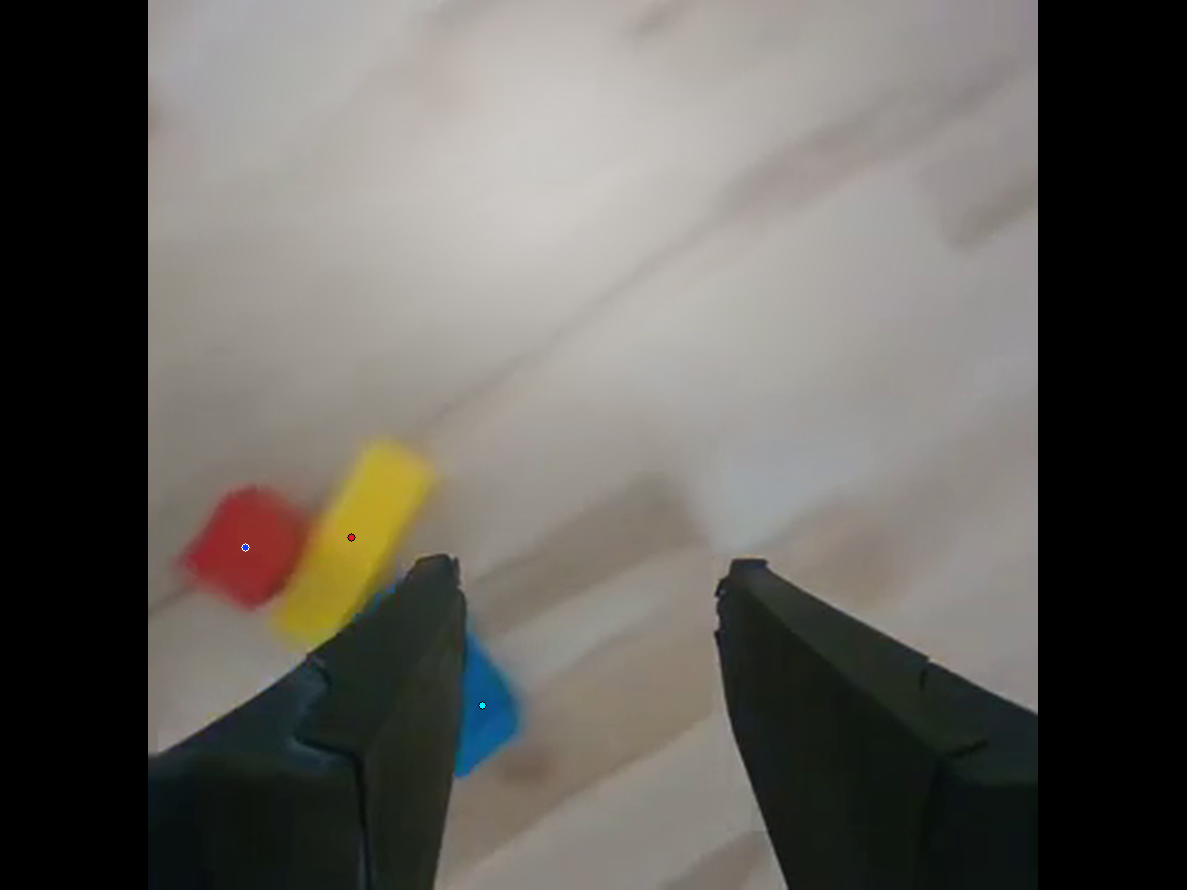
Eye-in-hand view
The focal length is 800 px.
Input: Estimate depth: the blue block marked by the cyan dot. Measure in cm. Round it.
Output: Somewhere near 27 cm.
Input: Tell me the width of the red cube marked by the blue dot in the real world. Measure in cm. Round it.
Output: Approximately 3 cm.
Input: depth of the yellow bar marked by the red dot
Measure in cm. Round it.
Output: About 27 cm from the camera.
